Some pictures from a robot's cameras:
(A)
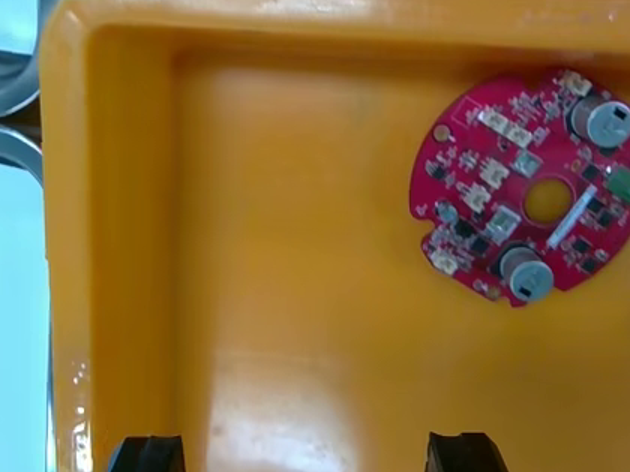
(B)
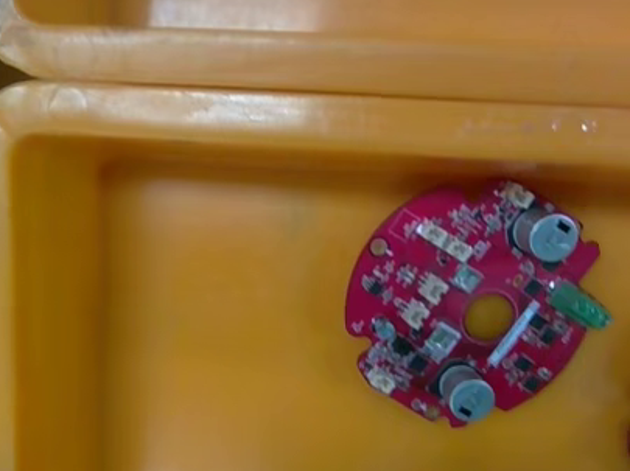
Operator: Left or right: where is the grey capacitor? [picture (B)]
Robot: right
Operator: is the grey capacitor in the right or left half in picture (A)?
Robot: right
